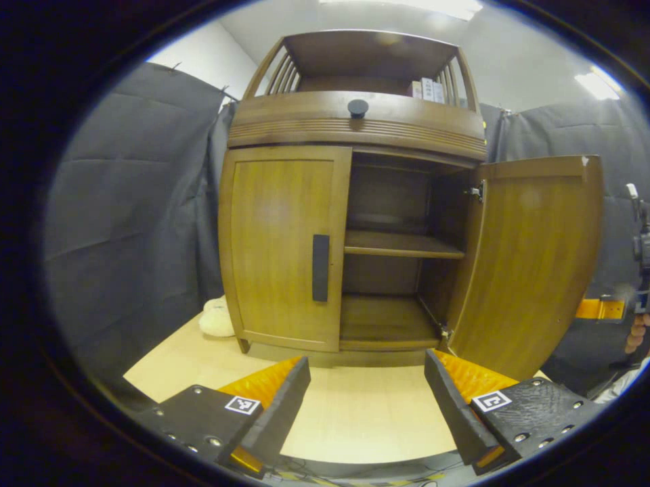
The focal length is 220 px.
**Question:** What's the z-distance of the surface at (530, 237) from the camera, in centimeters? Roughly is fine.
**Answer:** 23 centimeters

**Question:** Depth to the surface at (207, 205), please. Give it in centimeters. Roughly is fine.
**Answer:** 118 centimeters

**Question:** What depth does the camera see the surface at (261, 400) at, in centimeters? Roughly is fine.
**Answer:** 8 centimeters

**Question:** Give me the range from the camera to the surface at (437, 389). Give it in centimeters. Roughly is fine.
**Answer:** 9 centimeters

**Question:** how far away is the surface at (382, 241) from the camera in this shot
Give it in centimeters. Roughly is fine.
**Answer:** 52 centimeters

